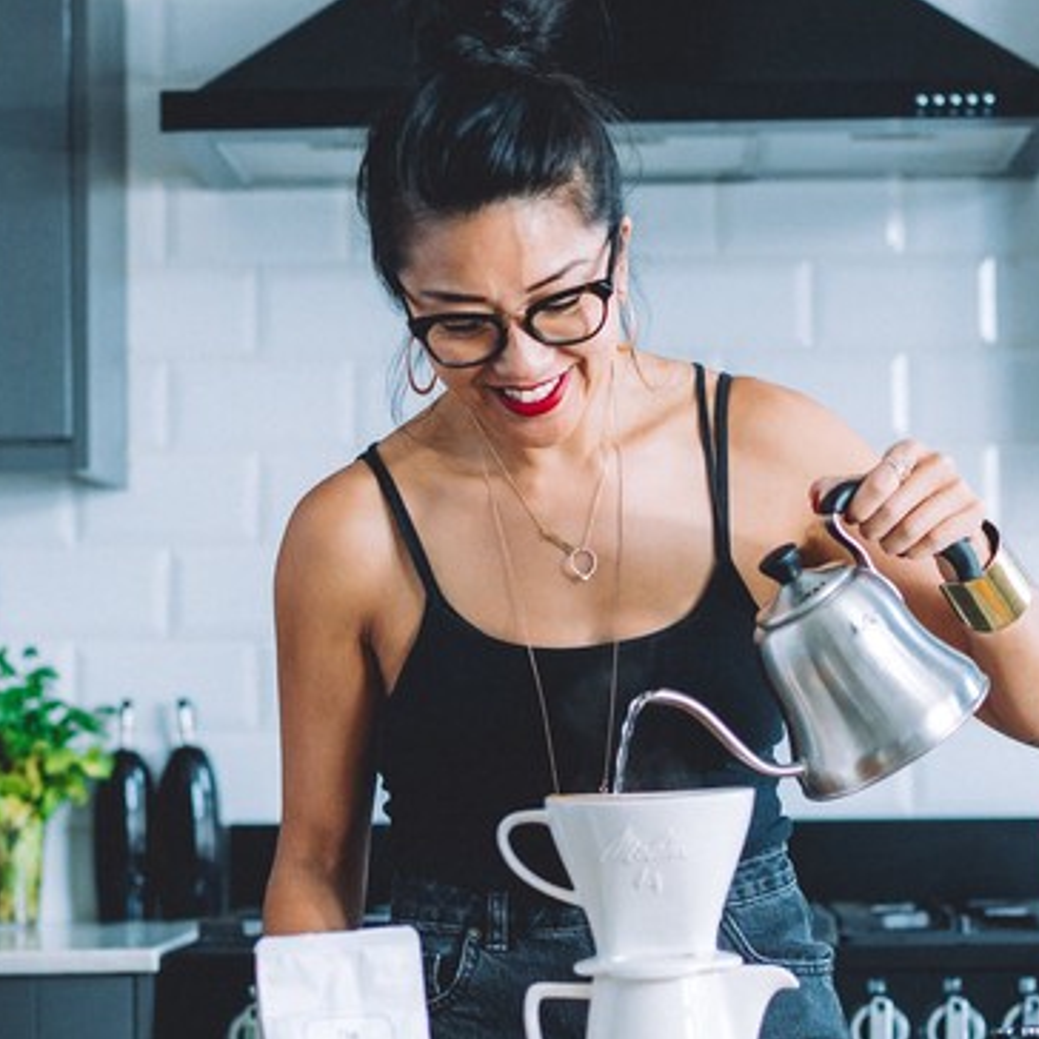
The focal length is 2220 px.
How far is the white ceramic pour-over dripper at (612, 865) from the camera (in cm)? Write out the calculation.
Endpoints: (496, 841), (750, 830)
Physical size ≈ 13.8 cm
Size in pixels = √((750 − 496)² + (841 − 830)²) = 254 px
Distance from the camera = focal length × physical size ÷ size in pixels = 2220 × 13.8 ÷ 254 = 120.6 cm
